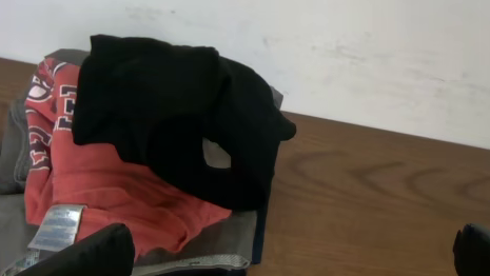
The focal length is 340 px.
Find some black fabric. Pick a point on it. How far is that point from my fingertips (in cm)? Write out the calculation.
Where the fingertips would meet: pixel (293, 241), depth ≈ 9.5 cm
Black fabric: pixel (165, 95), depth ≈ 26.9 cm
Ahead = object depth - fingertip depth = 26.9 - 9.5 = 17.4 cm
Right of the fingertips ≈ -10.2 cm
Down from the fingertips ≈ -5.3 cm
Distance = √(ahead² + right² + down²) = √(17.4² + (-10.2)² + (-5.3)²) = 20.9 cm
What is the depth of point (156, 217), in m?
0.308
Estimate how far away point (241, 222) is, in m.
0.341
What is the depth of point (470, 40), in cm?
47.0
